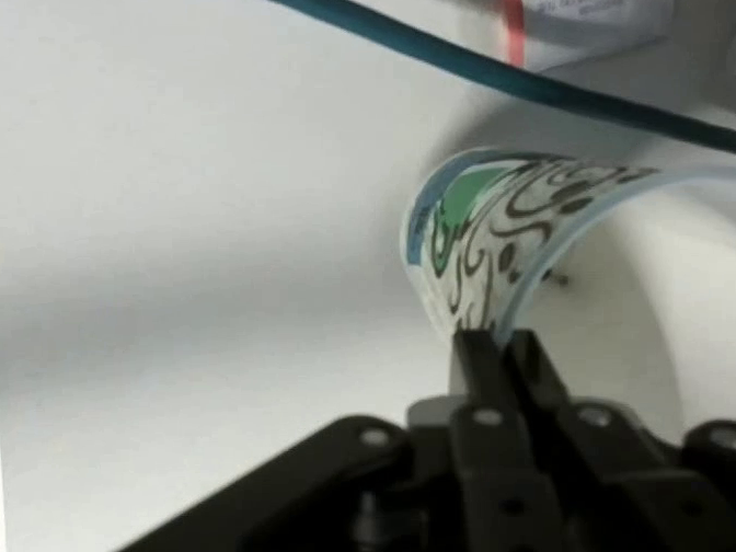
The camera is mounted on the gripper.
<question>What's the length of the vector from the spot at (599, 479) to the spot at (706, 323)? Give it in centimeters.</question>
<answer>12.3</answer>
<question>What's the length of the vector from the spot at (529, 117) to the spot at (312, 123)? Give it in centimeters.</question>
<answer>8.2</answer>
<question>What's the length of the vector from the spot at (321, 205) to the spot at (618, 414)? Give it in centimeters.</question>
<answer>16.0</answer>
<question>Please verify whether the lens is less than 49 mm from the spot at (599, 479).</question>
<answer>no</answer>
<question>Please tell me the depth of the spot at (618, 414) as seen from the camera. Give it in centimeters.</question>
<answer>13.0</answer>
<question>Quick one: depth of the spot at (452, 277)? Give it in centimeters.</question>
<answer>20.7</answer>
